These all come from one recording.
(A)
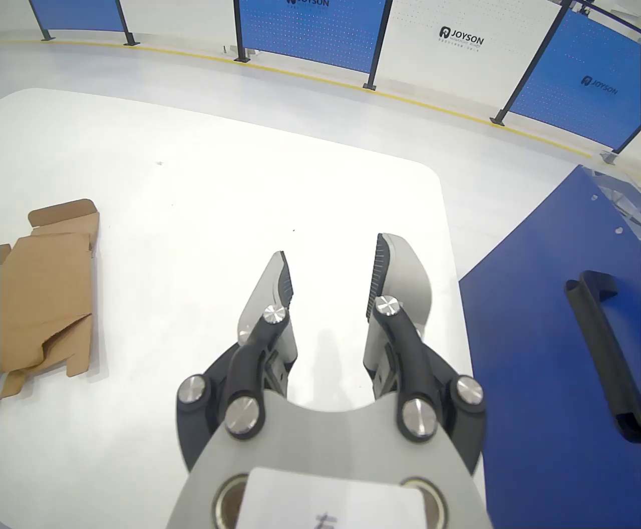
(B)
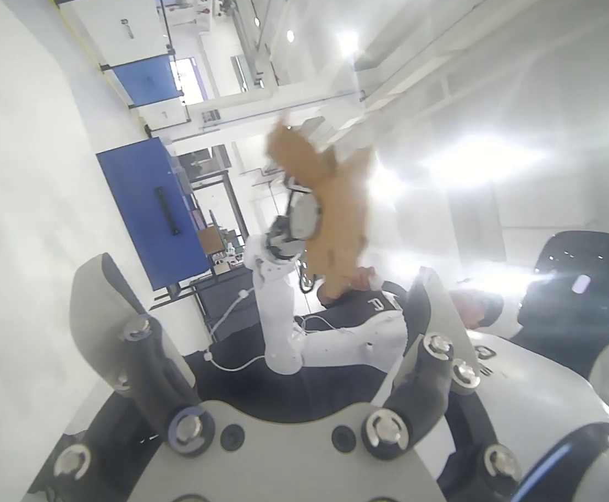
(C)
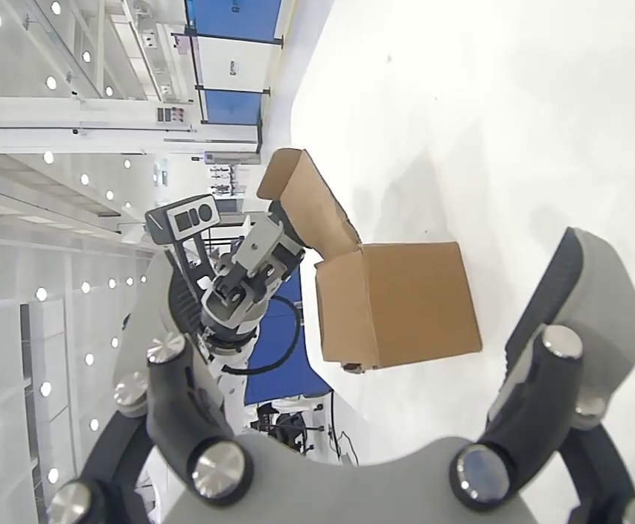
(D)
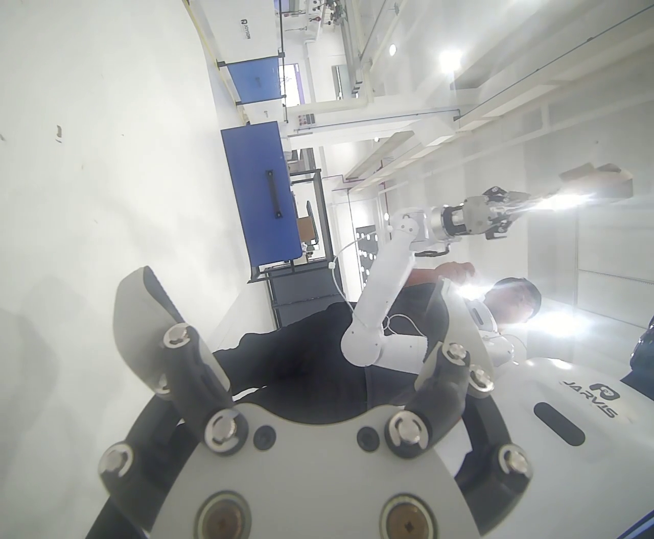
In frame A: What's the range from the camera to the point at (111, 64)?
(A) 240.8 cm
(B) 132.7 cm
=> A
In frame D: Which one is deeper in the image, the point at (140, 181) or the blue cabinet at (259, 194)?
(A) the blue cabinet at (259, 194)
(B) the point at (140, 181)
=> A
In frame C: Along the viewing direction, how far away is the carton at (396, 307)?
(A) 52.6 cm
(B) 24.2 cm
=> B
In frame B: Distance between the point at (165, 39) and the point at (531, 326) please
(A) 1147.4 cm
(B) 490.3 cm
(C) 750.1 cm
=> B
